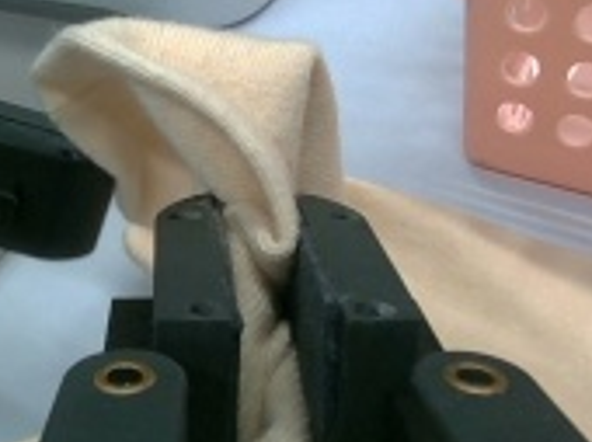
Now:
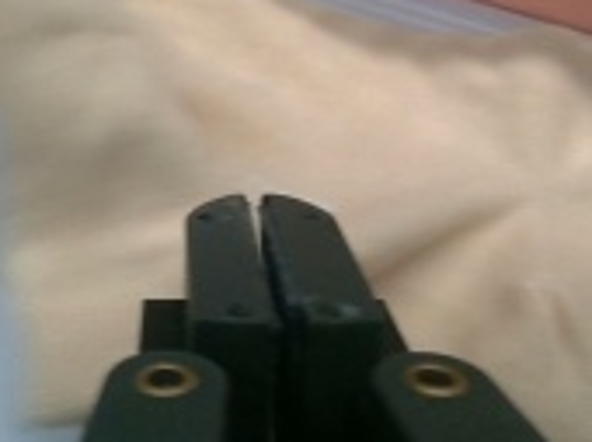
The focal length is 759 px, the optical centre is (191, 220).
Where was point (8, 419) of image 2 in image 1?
out of view
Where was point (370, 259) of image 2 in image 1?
out of view
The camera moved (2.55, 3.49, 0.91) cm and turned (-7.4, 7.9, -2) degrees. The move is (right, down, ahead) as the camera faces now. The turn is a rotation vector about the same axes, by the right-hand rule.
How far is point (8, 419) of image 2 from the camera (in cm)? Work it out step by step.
Match in image 1: out of view, so can't triangulate
Depth ≈ 12.6 cm
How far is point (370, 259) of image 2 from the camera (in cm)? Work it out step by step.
Match in image 1: out of view, so can't triangulate
Depth ≈ 12.9 cm
